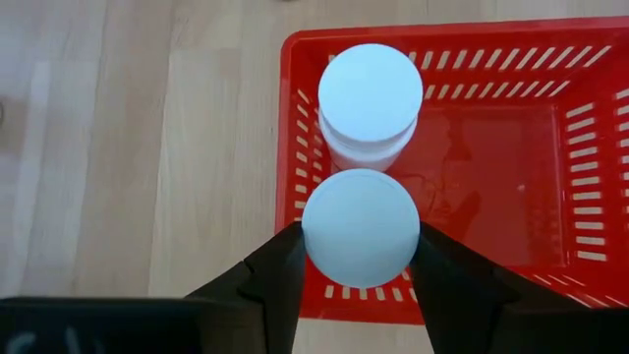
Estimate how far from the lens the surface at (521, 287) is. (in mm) 62
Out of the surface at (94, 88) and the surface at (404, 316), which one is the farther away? surface at (94, 88)
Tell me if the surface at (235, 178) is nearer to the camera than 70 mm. no
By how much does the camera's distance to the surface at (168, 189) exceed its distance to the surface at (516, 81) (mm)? 31
